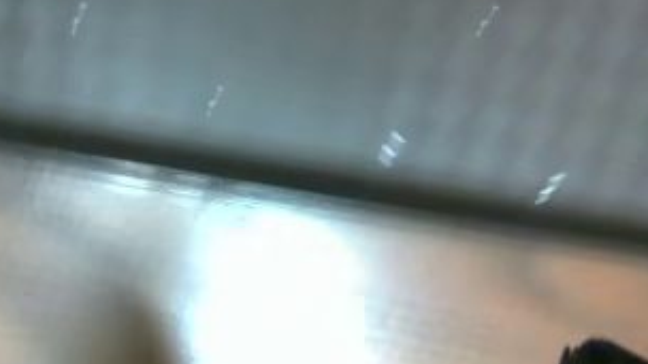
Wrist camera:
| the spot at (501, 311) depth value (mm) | 303 |
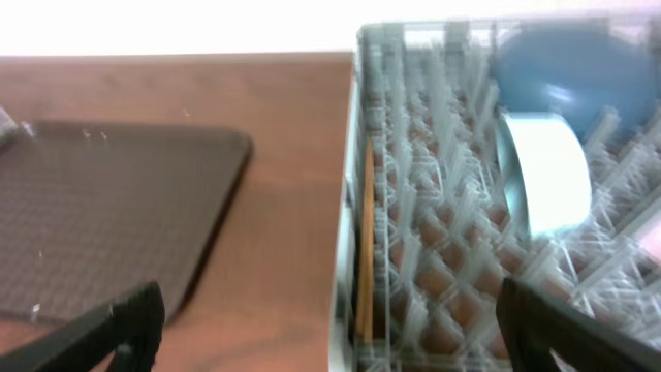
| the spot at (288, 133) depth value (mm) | 497 |
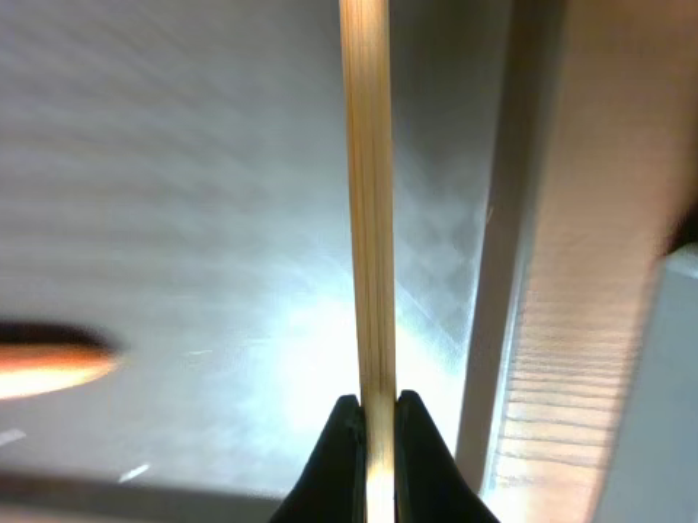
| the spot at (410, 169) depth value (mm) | 168 |
